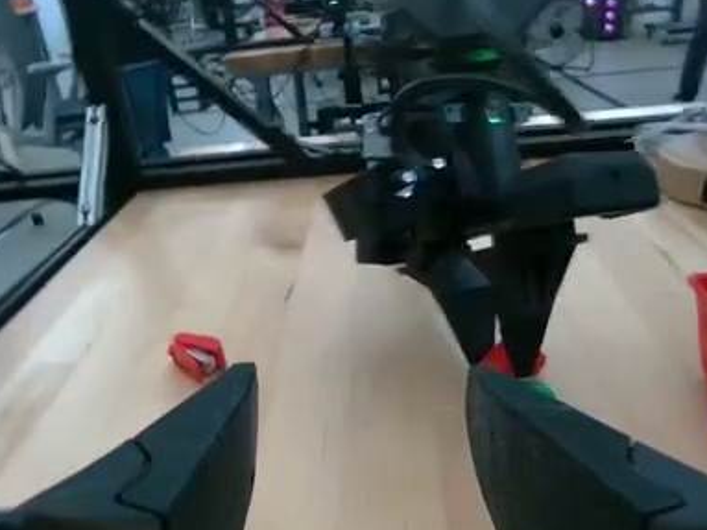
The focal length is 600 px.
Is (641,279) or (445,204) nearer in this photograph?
(445,204)

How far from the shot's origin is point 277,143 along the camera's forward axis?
714mm

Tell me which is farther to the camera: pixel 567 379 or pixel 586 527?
pixel 567 379

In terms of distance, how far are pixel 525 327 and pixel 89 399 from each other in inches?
10.40

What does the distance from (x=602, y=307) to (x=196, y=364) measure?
0.27 metres

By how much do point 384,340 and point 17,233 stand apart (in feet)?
1.57

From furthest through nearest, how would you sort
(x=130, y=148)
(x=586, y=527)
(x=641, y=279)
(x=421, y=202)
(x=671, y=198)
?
(x=130, y=148), (x=671, y=198), (x=641, y=279), (x=421, y=202), (x=586, y=527)

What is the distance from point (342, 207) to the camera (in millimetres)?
323

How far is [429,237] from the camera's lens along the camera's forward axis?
345 millimetres

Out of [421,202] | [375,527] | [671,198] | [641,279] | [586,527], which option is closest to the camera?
[586,527]

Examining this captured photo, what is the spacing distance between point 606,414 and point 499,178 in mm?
136

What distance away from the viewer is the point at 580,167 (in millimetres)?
264

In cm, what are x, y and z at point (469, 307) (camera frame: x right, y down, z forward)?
(6.7, 2.5, 35.2)

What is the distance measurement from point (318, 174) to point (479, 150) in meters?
0.43

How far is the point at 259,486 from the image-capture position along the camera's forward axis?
0.29 metres

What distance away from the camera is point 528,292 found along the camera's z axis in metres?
0.32

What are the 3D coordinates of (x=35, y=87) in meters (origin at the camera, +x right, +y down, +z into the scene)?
(-1.473, -0.823, 2.685)

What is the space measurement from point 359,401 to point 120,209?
46.7 centimetres

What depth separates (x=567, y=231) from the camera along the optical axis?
0.999 feet

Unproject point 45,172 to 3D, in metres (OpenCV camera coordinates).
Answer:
(-0.412, -0.123, 0.771)

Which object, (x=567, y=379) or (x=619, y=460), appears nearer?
(x=619, y=460)

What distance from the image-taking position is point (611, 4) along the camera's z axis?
16.189 ft

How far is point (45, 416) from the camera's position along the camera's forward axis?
34.8 cm
